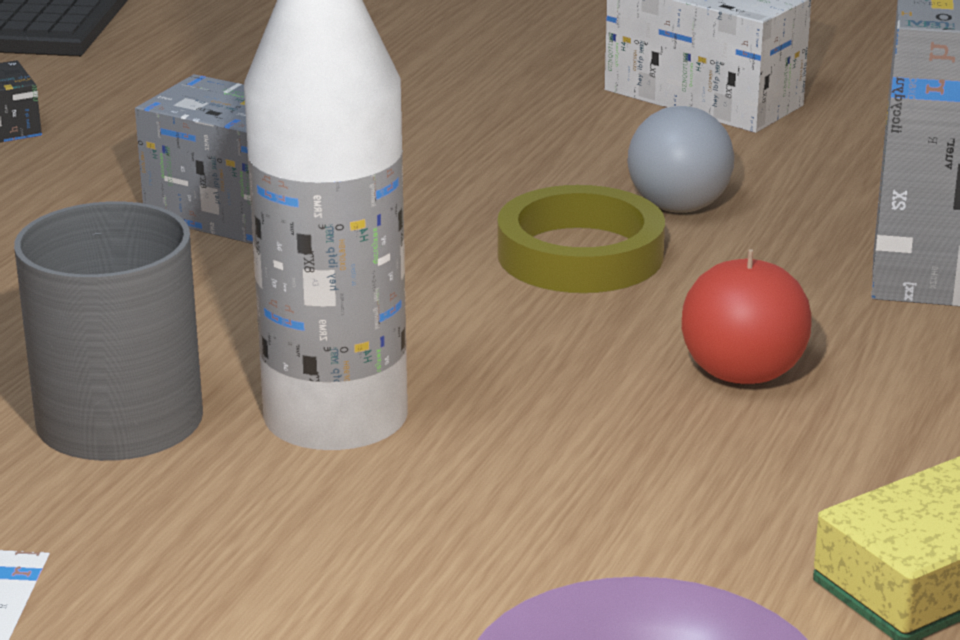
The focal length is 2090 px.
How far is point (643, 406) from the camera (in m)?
1.107
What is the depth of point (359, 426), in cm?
106.6
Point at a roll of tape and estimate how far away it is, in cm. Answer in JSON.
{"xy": [580, 261], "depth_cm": 121.3}
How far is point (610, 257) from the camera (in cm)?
121.4
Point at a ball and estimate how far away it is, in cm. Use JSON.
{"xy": [681, 159], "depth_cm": 127.7}
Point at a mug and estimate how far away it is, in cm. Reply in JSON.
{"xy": [110, 329], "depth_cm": 102.6}
